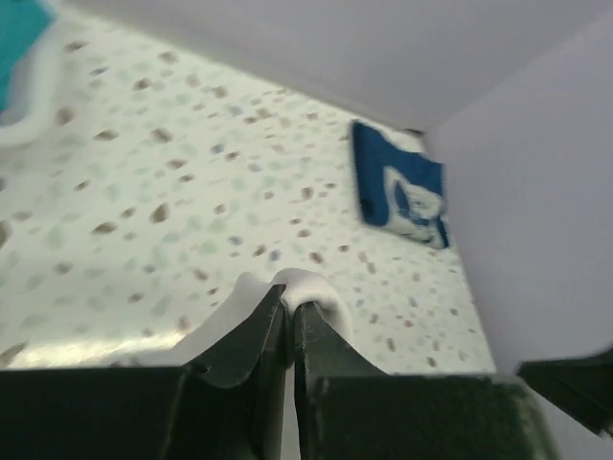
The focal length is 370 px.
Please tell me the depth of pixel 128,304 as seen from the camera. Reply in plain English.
The camera sees pixel 128,304 at a depth of 0.347 m.

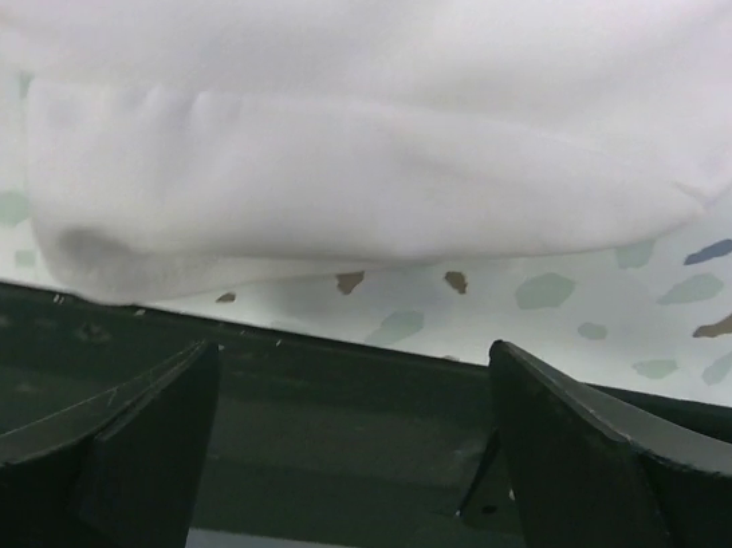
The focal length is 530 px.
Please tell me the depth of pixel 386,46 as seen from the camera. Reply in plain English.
The camera sees pixel 386,46 at a depth of 0.134 m.

